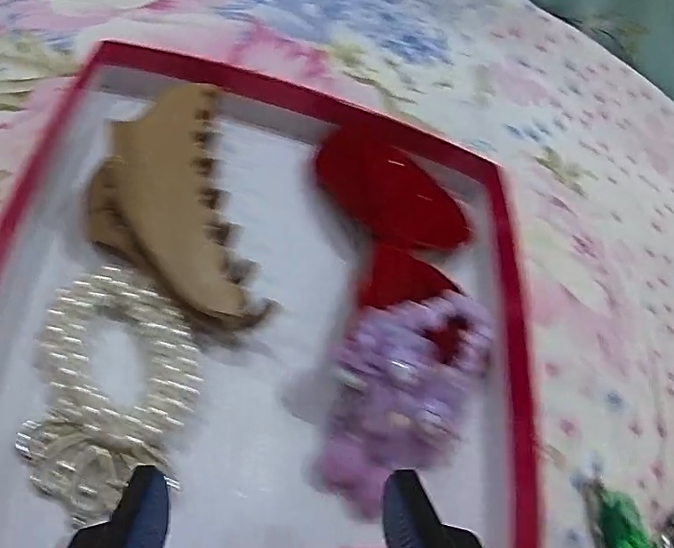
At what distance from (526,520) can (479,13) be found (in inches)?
14.58

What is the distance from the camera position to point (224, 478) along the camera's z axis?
0.565 feet

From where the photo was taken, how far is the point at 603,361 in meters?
0.29

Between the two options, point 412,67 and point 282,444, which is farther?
point 412,67

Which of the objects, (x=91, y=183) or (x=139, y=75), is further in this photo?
(x=139, y=75)

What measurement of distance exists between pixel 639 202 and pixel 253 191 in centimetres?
34.8

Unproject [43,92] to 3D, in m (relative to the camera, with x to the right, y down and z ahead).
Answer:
(-0.135, -0.090, 0.224)

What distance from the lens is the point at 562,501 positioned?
0.23 m

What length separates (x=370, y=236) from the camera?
25.2 cm

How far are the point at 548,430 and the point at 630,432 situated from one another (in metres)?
0.07

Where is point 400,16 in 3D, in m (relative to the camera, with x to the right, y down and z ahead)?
(0.051, -0.191, 0.374)

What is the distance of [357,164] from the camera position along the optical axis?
24.9 cm

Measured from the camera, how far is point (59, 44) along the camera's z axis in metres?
0.24

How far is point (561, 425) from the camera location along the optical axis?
252mm

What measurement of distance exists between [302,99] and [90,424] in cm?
17.4

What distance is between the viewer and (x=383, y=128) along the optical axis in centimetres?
26.2

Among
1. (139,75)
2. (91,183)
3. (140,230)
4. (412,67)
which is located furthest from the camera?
(412,67)

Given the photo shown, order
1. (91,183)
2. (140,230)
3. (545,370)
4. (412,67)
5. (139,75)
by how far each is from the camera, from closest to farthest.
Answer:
(140,230) < (91,183) < (139,75) < (545,370) < (412,67)

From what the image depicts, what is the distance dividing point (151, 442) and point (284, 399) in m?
0.05

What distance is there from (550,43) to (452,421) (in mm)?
366

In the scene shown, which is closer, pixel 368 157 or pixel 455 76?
pixel 368 157

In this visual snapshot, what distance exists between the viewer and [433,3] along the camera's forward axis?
0.39 metres

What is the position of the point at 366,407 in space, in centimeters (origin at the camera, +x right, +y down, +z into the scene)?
(1.0, 4.5, 18.4)
